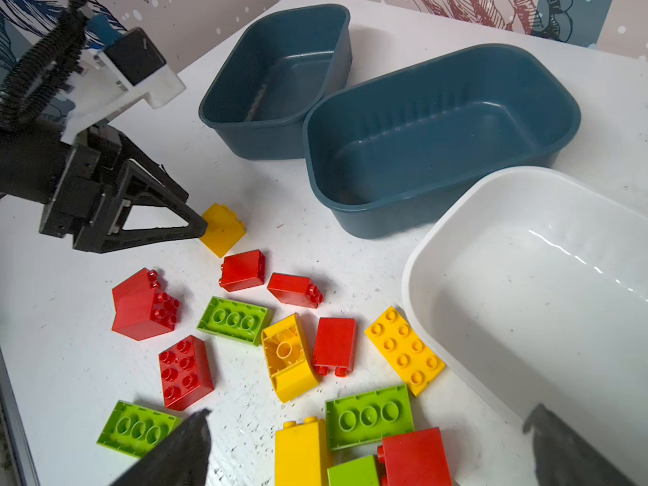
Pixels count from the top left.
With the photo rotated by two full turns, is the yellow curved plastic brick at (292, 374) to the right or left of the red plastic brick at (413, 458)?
left
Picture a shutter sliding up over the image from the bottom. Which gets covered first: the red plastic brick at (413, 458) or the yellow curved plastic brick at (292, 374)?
the red plastic brick
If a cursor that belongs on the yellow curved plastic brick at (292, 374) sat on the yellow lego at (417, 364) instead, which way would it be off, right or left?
right
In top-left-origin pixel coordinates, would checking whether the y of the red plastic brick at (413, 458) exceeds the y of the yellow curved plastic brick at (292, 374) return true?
yes
